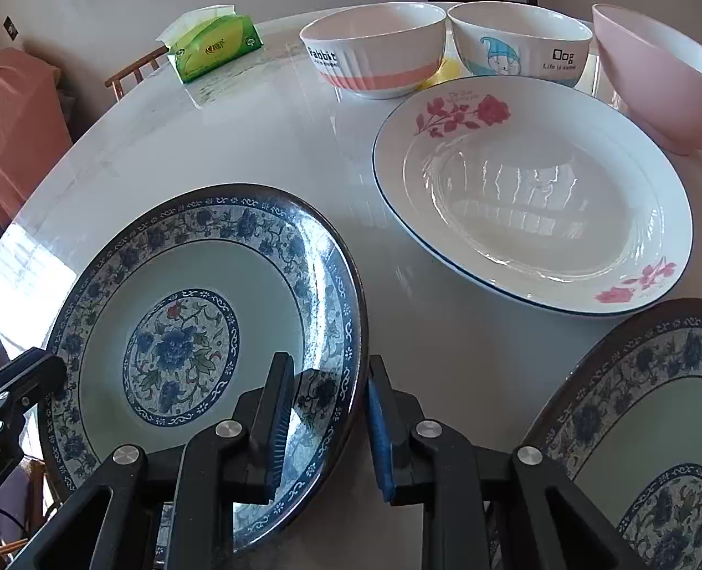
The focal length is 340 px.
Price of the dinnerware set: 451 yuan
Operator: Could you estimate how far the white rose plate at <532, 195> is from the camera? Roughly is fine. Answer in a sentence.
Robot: The white rose plate at <532, 195> lies at roughly 16 centimetres from the camera.
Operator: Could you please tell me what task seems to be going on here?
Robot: Handling or arranging dishes
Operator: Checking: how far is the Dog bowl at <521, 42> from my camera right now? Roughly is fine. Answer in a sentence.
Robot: From where the picture was taken, the Dog bowl at <521, 42> is about 15 centimetres away.
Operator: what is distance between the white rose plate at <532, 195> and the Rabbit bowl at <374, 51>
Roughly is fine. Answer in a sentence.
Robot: The distance separating the white rose plate at <532, 195> and the Rabbit bowl at <374, 51> is roughly 13 centimetres.
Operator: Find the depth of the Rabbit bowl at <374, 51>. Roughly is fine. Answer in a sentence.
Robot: Seen from the camera, the Rabbit bowl at <374, 51> lies at a depth of 18 centimetres.
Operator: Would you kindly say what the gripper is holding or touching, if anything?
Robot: The gripper appears to be gripping the rim of a plate with a blue floral pattern and a dark edge.
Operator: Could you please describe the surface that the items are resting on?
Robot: They are on a glossy, light-coloured table with a curved edge.
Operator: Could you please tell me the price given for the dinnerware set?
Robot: 451 yuan
